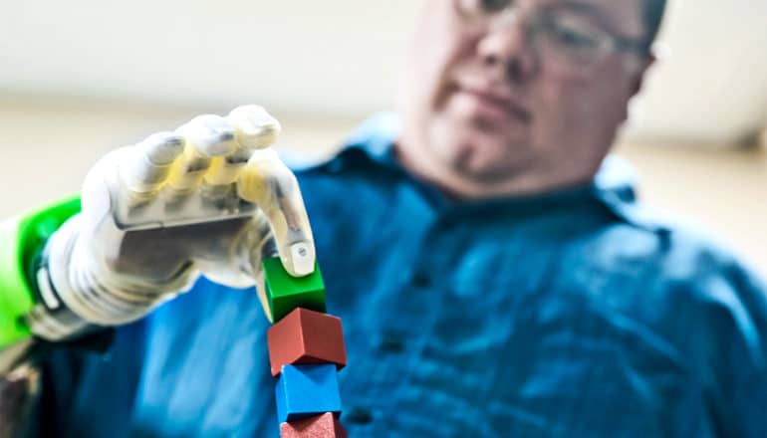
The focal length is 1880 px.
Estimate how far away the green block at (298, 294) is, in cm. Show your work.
Endpoints: (274, 257), (274, 323)
True size ~ 3.1 cm
Size in pixels = 323 - 257 = 66 px
Distance from the camera = focal length * true size / size in pixels = 1880 * 3.1 / 66 = 88.3 cm
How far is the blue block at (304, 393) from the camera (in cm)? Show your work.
Endpoints: (275, 393), (339, 393)
True size ~ 2.9 cm
Size in pixels = 339 - 275 = 64 px
Distance from the camera = focal length * true size / size in pixels = 1880 * 2.9 / 64 = 85.2 cm
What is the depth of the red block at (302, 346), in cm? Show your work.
Endpoints: (267, 342), (344, 342)
True size ~ 3.5 cm
Size in pixels = 344 - 267 = 77 px
Distance from the camera = focal length * true size / size in pixels = 1880 * 3.5 / 77 = 85.5 cm
